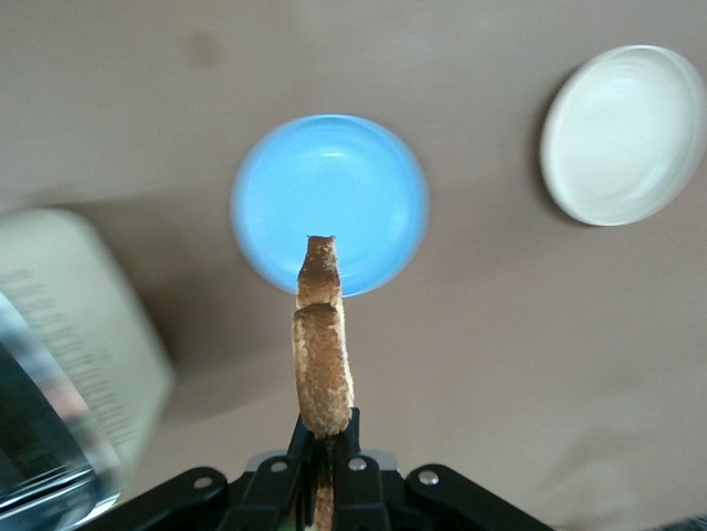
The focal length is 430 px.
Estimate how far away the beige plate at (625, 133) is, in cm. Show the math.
Physical size: about 19.9 cm
Edges: (623, 47), (623, 224)
Apparent size = 224 - 47 = 177 px
Depth = focal length * physical size / apparent size = 430 * 19.9 / 177 = 48.3 cm
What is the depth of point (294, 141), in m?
0.443
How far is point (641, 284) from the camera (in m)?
0.582
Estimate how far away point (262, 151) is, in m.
0.437
